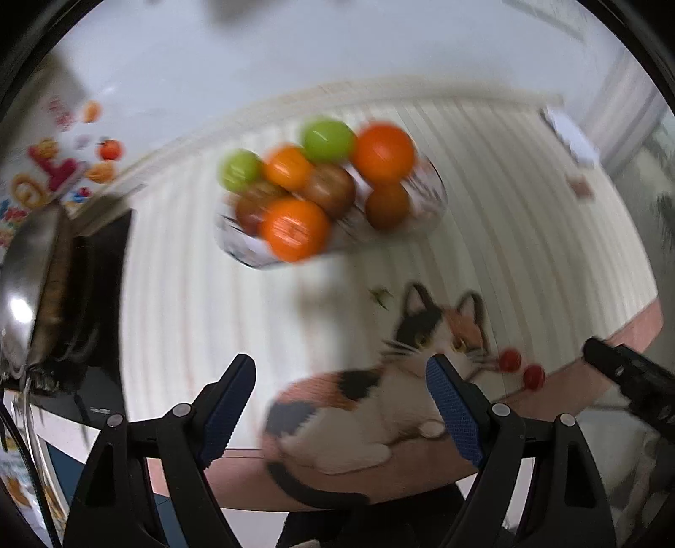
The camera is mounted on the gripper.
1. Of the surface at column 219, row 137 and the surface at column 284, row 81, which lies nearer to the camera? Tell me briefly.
Closer: the surface at column 284, row 81
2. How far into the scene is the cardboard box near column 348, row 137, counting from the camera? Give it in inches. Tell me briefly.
I can't tell, because I don't see any cardboard box.
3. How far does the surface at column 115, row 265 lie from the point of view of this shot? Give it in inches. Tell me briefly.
Approximately 13.2 in.
